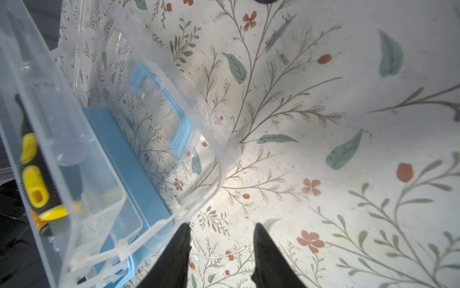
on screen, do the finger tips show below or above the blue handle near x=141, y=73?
The finger tips appear below the blue handle near x=141, y=73 in the photo.
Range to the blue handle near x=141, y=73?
It's about 9.1 in away.
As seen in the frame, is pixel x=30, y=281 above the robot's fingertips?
No.
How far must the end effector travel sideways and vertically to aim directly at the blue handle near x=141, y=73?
You'd go 4.4 in to the left and 2.5 in up.
